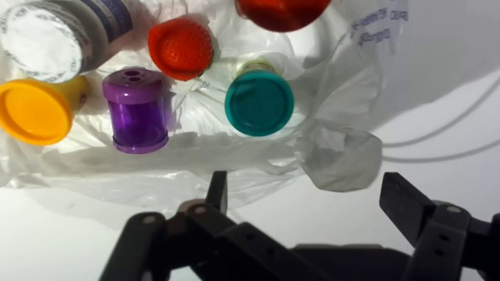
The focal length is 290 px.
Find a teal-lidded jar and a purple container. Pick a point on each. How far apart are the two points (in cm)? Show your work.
Teal-lidded jar: pixel (259, 103), depth ≈ 20.6 cm
Purple container: pixel (136, 112), depth ≈ 22.2 cm
Difference in the image plane ≈ 9.5 cm
Depth difference = 22.2 - 20.6 = 1.6 cm
Straight-line distance = √(difference in the image plane² + depth difference²) = √(9.5² + 1.6²) = 9.6 cm
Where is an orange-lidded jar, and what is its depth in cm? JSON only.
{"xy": [34, 112], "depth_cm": 20.6}
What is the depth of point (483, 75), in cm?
26.8
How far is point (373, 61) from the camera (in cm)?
18.1
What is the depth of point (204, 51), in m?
0.202
